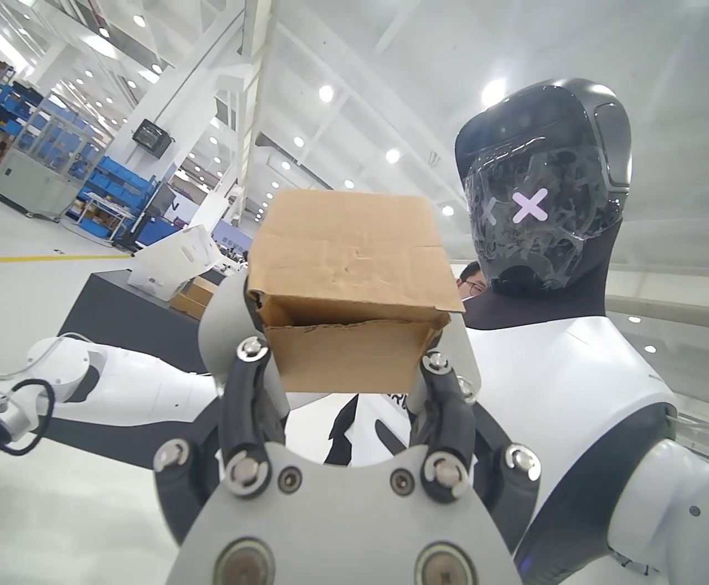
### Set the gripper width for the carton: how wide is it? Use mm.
About 79mm

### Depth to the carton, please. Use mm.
About 108mm

